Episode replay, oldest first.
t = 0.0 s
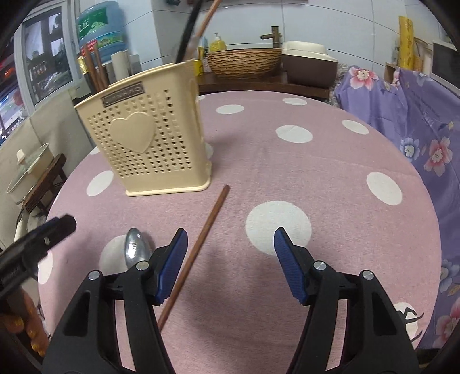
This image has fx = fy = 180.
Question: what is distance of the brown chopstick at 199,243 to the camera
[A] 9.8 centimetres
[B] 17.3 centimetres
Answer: B

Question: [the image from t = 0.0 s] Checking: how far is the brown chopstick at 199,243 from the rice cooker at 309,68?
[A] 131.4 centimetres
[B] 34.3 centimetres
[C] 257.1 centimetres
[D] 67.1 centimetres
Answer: D

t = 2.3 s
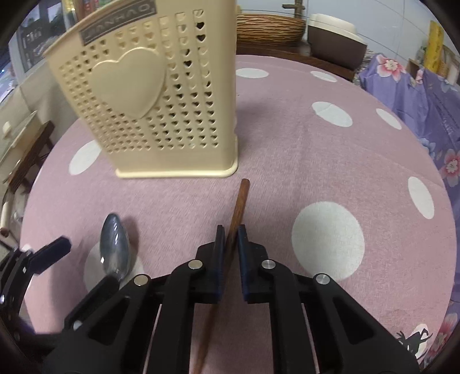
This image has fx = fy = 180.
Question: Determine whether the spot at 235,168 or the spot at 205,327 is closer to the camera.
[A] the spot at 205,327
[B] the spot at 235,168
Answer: A

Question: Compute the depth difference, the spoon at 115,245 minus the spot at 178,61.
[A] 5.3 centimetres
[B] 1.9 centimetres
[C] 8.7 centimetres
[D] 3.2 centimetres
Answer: D

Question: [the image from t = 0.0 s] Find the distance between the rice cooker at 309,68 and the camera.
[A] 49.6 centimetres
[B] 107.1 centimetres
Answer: A

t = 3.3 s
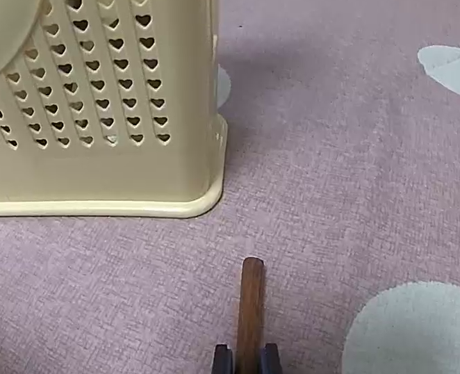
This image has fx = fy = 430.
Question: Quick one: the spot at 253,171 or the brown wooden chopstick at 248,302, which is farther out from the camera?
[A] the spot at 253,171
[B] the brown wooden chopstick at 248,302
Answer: A

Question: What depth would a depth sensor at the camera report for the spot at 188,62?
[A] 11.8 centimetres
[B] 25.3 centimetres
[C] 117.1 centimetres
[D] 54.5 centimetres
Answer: A

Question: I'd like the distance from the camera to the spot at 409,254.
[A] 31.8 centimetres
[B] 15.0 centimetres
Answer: B

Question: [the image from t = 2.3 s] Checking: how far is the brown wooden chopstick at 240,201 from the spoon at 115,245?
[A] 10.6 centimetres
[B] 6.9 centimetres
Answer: A

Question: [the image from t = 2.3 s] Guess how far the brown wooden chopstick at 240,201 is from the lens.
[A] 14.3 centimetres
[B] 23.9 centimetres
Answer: A

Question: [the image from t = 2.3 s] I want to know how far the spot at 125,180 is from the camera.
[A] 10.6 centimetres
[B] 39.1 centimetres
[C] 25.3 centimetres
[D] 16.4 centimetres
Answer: D

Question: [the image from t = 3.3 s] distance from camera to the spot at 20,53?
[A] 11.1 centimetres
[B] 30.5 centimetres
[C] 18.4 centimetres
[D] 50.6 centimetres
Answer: A

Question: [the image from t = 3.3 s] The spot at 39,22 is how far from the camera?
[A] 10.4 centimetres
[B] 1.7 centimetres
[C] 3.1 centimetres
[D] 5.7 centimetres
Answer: A

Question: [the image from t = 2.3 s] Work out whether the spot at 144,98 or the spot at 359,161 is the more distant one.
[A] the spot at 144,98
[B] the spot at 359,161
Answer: B

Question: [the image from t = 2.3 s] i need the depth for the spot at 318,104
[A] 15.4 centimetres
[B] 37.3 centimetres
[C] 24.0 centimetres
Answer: C

